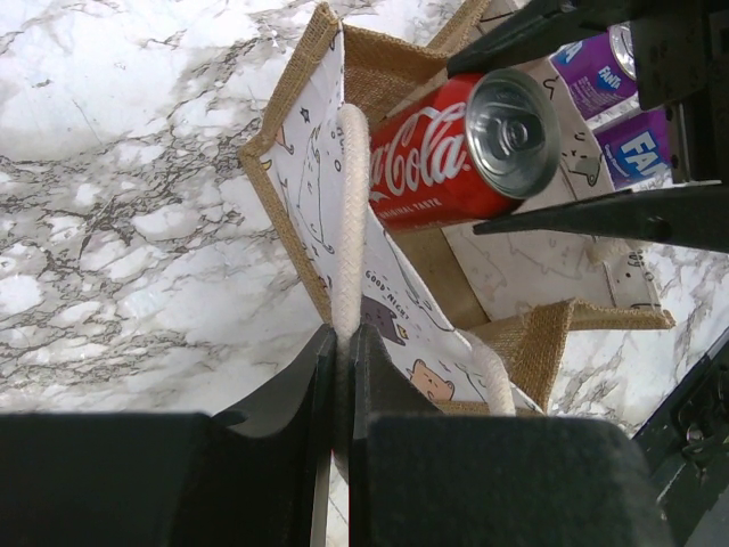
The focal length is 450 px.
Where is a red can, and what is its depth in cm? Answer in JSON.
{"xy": [472, 150], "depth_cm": 17.4}
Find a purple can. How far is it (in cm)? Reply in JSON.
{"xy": [633, 145], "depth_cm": 38.8}
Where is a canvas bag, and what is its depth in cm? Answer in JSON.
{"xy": [381, 71], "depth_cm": 22.8}
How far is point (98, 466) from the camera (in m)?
0.032
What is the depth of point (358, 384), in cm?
9.5
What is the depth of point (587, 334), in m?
0.443
